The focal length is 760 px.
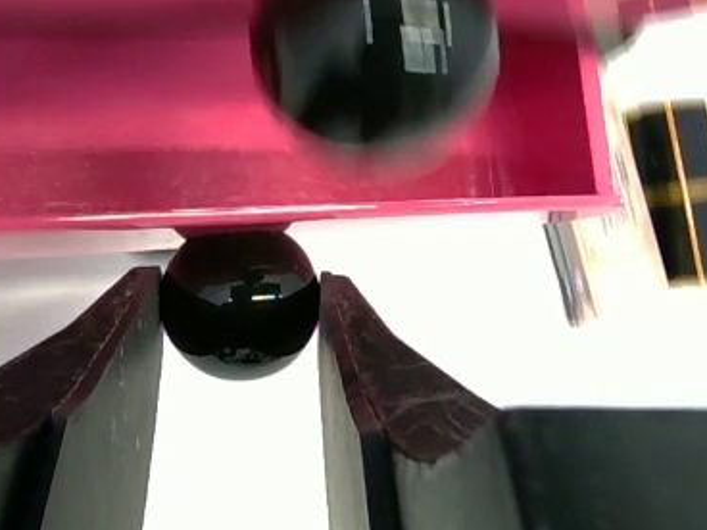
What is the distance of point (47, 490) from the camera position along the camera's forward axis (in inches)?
2.90

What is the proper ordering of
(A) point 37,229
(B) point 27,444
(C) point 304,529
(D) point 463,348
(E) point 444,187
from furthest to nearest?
(D) point 463,348, (C) point 304,529, (E) point 444,187, (A) point 37,229, (B) point 27,444

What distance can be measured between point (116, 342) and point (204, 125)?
77 mm

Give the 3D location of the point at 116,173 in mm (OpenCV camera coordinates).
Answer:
(-51, -20, 158)

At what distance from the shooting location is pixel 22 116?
0.150 m

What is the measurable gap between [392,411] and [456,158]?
12.0 cm

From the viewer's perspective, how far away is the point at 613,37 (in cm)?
15.1

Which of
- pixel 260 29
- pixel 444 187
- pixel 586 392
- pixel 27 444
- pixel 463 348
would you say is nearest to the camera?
pixel 27 444

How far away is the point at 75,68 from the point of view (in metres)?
0.155

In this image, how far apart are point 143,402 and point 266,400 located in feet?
0.405

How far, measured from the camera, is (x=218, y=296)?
5.54 inches

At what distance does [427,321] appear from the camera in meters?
0.273

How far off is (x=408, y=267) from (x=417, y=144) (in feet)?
0.595

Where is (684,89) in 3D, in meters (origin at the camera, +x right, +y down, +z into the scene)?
(0.144, -0.077, 0.341)

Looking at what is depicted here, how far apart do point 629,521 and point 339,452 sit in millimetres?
71

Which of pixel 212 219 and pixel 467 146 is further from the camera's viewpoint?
pixel 467 146

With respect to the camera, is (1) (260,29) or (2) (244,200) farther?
(2) (244,200)

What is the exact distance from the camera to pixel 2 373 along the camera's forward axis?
9.0cm

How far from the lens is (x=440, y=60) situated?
83 millimetres

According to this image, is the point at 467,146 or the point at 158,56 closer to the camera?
the point at 158,56

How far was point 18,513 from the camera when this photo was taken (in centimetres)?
6.6

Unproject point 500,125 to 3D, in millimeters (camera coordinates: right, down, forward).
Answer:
(37, -35, 193)

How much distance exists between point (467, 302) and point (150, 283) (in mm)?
167
